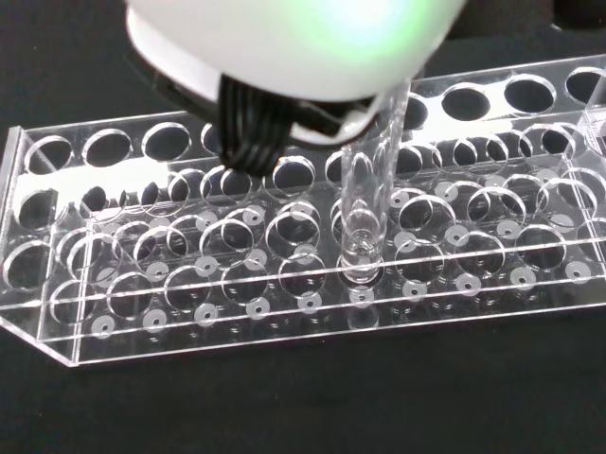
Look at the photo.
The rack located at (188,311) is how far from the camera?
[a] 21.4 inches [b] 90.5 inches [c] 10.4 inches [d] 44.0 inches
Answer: [c] 10.4 inches
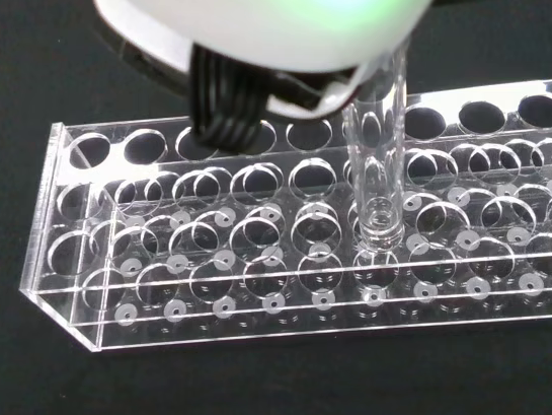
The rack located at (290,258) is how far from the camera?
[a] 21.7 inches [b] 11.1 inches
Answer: [b] 11.1 inches
